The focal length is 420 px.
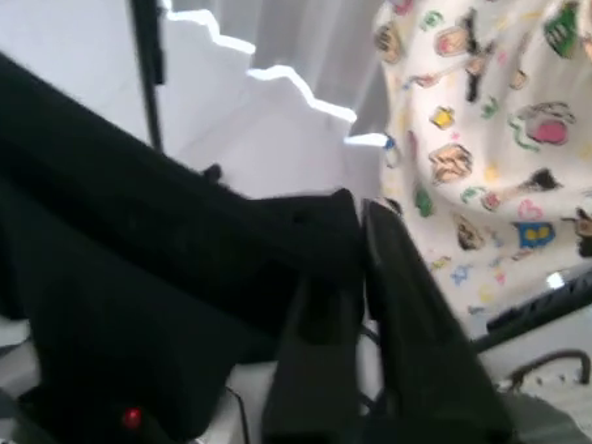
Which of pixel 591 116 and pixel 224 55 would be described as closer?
pixel 591 116

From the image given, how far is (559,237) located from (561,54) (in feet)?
0.473

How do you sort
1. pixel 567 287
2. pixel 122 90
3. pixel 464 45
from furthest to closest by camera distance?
pixel 122 90 → pixel 567 287 → pixel 464 45

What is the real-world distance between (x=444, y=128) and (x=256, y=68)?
1.097m

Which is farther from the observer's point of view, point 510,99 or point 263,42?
point 263,42

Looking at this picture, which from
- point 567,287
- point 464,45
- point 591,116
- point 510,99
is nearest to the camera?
point 591,116

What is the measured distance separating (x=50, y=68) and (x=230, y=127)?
55.6cm

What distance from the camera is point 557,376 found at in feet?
2.059

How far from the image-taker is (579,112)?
12.41 inches

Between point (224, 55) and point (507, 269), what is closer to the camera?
point (507, 269)

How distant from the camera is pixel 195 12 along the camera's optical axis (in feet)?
4.847

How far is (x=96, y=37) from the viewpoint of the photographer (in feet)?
4.562

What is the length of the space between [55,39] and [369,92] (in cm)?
98.4

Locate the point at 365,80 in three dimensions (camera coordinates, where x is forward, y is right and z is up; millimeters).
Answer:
(1240, 206, 417)

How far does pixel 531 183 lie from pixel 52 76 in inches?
53.71

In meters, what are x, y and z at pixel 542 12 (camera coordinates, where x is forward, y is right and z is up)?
(0.326, 0.198, 0.168)

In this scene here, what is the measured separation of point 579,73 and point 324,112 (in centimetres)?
113.5

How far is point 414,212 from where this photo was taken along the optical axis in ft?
1.781

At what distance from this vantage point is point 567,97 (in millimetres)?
322

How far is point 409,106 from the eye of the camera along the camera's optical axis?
1.637 ft

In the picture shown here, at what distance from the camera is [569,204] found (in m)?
0.299

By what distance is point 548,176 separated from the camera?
1.130 feet

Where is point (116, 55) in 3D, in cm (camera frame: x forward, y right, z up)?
(137.1, -56.2, 52.6)
